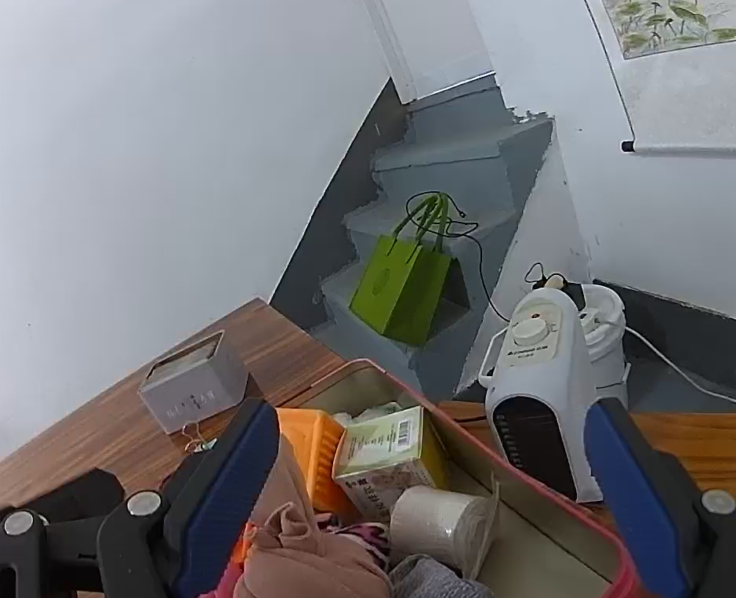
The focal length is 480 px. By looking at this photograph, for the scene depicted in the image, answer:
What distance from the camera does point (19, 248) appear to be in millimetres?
1564

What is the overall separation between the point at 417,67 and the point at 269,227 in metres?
0.898

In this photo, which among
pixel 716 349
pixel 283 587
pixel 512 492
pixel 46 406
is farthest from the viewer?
pixel 46 406

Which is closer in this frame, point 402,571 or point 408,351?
point 402,571

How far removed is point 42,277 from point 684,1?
2.211 meters

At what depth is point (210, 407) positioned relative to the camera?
0.486 meters

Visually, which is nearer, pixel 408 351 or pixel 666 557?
pixel 666 557

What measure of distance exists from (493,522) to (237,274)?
1832 mm

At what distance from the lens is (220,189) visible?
6.003ft

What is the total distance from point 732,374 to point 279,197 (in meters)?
1.722

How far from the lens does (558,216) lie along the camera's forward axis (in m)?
1.290

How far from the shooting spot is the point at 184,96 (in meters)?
1.692

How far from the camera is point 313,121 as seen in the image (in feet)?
6.246

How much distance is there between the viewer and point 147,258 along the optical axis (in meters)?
1.778

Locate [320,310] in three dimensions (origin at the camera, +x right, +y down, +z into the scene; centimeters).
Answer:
(-20.4, 5.1, 208.3)

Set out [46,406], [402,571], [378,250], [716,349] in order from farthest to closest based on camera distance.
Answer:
[46,406], [378,250], [716,349], [402,571]

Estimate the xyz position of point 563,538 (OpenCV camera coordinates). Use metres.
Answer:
(0.082, 0.106, 0.179)

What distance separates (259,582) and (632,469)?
133mm

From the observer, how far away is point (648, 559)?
0.066 meters

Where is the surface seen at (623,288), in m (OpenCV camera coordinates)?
(0.737, -0.024, 1.256)

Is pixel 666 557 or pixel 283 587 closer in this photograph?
pixel 666 557

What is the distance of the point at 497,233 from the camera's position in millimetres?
1241

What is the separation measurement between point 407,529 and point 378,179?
1909 millimetres
